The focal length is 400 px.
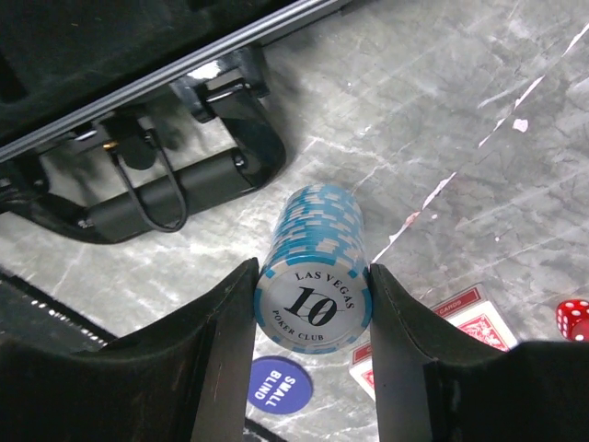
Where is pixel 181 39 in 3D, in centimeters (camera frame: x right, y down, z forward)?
(-4.2, -6.9, 15.4)

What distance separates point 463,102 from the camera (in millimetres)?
184

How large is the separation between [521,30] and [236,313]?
6.72 inches

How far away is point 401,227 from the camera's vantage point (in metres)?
0.213

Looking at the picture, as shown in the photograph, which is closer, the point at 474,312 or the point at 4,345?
the point at 4,345

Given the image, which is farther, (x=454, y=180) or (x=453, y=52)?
(x=454, y=180)

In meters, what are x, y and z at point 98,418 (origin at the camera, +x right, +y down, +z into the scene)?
(-0.025, 0.026, 0.054)

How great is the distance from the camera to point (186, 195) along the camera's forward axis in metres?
0.204

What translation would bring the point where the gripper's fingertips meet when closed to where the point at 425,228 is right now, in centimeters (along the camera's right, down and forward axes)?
(6.3, -1.4, 6.2)

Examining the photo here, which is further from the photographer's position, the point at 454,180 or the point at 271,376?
the point at 271,376

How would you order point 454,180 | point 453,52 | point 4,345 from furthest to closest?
point 454,180, point 453,52, point 4,345

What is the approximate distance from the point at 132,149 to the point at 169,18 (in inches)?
2.42

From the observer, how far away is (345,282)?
12.8cm

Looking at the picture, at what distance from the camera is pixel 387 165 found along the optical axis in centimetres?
20.2

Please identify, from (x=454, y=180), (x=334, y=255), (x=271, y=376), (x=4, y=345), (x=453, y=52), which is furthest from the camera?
(x=271, y=376)

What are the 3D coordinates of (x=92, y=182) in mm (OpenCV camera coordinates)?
(-113, -22, 235)

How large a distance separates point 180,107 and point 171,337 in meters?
0.156

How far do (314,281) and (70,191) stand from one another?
0.178m

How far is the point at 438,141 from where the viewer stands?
0.193 metres

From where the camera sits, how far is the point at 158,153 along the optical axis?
19.5 centimetres

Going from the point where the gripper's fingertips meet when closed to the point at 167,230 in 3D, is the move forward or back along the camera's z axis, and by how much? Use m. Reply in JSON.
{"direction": "forward", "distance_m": 0.057}

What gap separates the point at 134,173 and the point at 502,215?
196 mm

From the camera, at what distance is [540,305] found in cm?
21.5

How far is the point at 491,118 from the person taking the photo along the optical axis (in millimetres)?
184

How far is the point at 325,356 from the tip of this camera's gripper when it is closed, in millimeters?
127

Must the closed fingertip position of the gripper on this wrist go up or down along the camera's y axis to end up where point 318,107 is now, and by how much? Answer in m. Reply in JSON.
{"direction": "up", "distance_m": 0.074}

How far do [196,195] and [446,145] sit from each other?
0.127m
